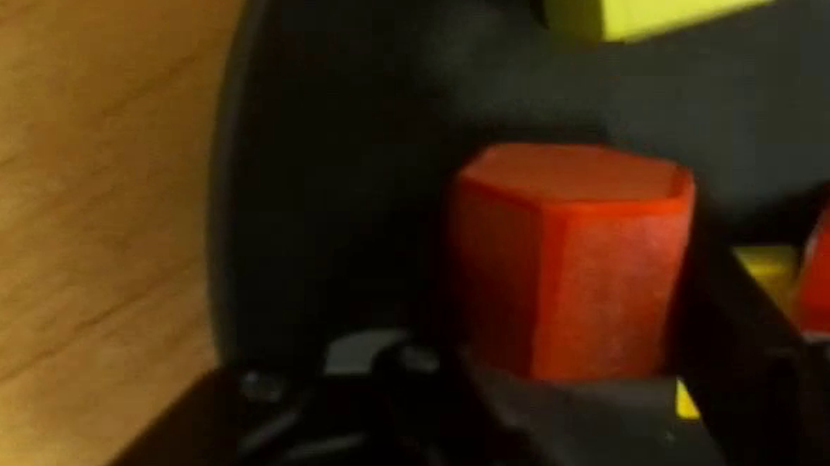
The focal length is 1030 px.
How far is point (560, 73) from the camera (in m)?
0.183
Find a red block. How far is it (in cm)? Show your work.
Pixel: (572, 213)
Endpoints: (452, 251), (679, 274)
Size in pixels = √((679 - 452)² + (274 - 251)²) = 228 px
Physical size ≈ 3.5 cm
Distance = focal length × physical size / size in pixels = 1030 × 3.5 / 228 = 15.8 cm
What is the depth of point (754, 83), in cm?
19.3
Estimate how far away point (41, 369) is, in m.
0.181
